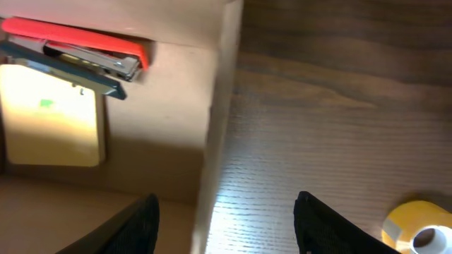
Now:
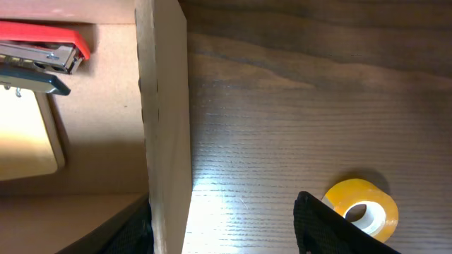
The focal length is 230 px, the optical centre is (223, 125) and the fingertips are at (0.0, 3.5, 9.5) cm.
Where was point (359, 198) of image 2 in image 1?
[427, 222]
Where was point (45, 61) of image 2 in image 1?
[112, 68]
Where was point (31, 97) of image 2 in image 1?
[91, 96]
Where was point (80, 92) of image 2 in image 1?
[132, 98]
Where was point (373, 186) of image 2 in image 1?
[443, 210]
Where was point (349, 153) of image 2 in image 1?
[414, 174]
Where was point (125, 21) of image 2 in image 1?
[183, 42]
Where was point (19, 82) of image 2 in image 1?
[86, 83]
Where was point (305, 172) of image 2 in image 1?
[366, 191]
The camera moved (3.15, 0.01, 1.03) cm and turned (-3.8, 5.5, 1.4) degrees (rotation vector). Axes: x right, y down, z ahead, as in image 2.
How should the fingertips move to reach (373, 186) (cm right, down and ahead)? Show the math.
In image 1: (443, 210)
Lens distortion: small
With the camera's turn undone = (443, 210) rotated by (3.8, -5.5, -1.4) degrees = (402, 183)
Parallax in x = 402 - 373 = 29 px
Pixels from centre = 402 - 223 = 179 px
Depth = (focal length · move right - pixels from centre · move ahead) / parallax = (230 · 3.15 - 179 · 1.03) / 29 = (724.5 - 184.37) / 29 = 540.13 / 29 = 18.6 cm
Right of the camera ≈ 12.3 cm
Down from the camera ≈ 5.0 cm
Offset = (right, down, depth) - fingertips = (12.3, 5.0, 18.6) - (0.0, 3.5, 9.5) = (12.3, 1.5, 9.1) cm
Would closing now pinch that exact spot? no
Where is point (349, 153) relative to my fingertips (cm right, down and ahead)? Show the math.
In image 1: (414, 174)
Lens distortion: small
With the camera's turn undone = (414, 174) rotated by (3.8, -5.5, -1.4) degrees = (378, 151)
Parallax in x = 378 - 349 = 29 px
Pixels from centre = 378 - 223 = 155 px
Depth = (focal length · move right - pixels from centre · move ahead) / parallax = (230 · 3.15 - 155 · 1.03) / 29 = (724.5 - 159.65) / 29 = 564.85 / 29 = 19.5 cm
Right of the camera = (x - centre x) · depth / focal length = (349 - 223) · 19.5 / 230 = 10.7 cm
Down from the camera = (y - centre y) · depth / focal length = (153 - 125) · 19.5 / 230 = 2.4 cm
Offset = (right, down, depth) - fingertips = (10.7, 2.4, 19.5) - (0.0, 3.5, 9.5) = (10.7, -1.1, 10.0) cm
Would closing now pinch that exact spot? no
